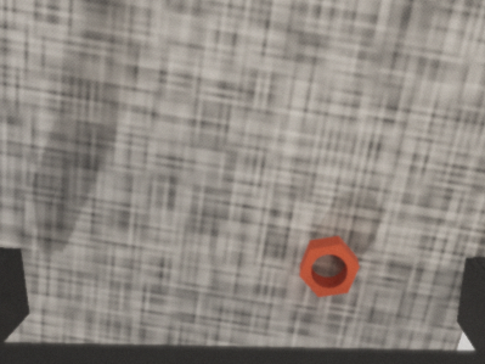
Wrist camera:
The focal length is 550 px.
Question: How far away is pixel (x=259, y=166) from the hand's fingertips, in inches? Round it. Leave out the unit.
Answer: 1

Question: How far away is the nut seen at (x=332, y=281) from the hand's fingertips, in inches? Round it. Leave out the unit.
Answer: 1

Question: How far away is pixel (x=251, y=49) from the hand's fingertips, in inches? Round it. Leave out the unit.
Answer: 2

